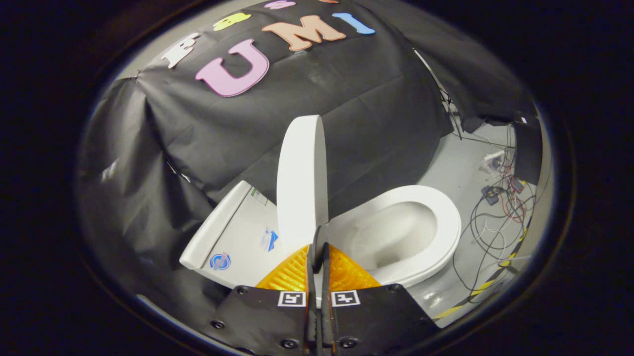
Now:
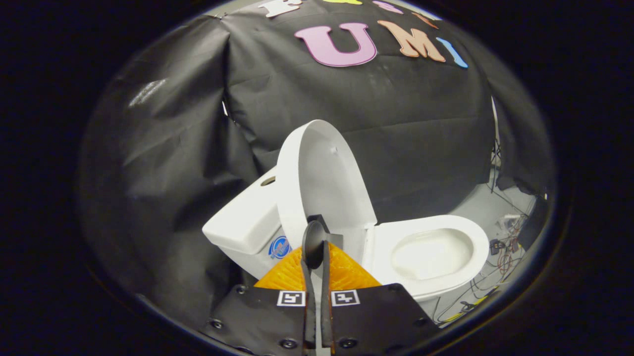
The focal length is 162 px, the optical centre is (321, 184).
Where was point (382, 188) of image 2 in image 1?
[334, 183]
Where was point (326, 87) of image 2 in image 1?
[238, 116]
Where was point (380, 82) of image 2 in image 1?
[284, 89]
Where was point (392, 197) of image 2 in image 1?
[346, 186]
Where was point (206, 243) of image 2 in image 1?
[197, 277]
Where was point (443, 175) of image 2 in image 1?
[392, 147]
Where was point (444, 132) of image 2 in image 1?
[371, 106]
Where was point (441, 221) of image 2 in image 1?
[391, 198]
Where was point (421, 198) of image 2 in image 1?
[380, 177]
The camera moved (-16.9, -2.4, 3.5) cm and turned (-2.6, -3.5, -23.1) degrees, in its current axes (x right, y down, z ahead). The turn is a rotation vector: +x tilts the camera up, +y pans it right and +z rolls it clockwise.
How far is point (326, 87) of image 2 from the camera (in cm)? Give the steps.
In image 1: (238, 116)
Lens distortion: too large to triangulate
Depth by eye ≈ 50.9 cm
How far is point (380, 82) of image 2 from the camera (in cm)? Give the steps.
In image 1: (284, 89)
Lens distortion: too large to triangulate
Depth by eye ≈ 48.7 cm
